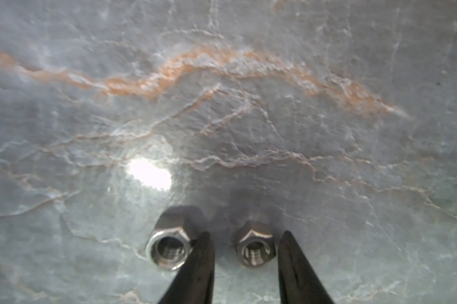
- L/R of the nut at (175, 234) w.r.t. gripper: left
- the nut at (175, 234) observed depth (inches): 3.5
